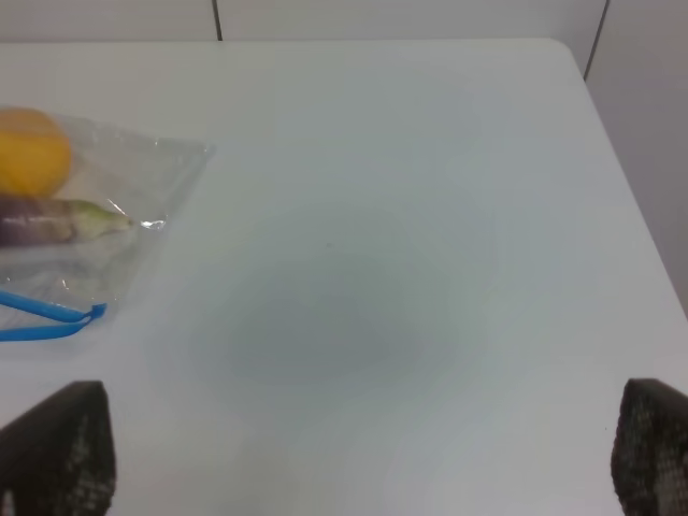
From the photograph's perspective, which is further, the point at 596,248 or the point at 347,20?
the point at 347,20

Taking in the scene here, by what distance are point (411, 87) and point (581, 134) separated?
6.44 inches

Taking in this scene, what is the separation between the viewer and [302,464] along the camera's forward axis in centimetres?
36.7

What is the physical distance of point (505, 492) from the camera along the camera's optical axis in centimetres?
35.5

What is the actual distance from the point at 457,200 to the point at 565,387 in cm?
17.9

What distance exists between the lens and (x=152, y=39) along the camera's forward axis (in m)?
0.688

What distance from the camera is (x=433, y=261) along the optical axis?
18.65 inches

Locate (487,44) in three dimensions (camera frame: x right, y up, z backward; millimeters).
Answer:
(148, 225, -692)

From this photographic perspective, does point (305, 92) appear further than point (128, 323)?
Yes

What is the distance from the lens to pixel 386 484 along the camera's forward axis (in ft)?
1.175

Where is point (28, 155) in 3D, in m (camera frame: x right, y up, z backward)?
(-0.253, 0.083, -0.527)

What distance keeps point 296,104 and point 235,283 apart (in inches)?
8.77

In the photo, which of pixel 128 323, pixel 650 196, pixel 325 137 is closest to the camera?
pixel 128 323

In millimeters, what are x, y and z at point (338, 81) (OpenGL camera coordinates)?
(-8, 174, -641)

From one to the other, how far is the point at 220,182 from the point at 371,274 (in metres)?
0.157

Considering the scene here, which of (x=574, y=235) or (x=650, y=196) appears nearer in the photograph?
(x=574, y=235)

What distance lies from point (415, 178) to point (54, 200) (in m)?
0.285

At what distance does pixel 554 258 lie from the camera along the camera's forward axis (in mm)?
476

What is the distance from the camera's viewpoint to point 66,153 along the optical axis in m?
0.541

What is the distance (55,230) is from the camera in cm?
48.7

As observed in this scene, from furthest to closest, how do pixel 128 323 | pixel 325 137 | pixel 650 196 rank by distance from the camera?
pixel 650 196 → pixel 325 137 → pixel 128 323

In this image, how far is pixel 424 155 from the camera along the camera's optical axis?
56.1 cm

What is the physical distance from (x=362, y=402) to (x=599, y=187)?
0.278 meters
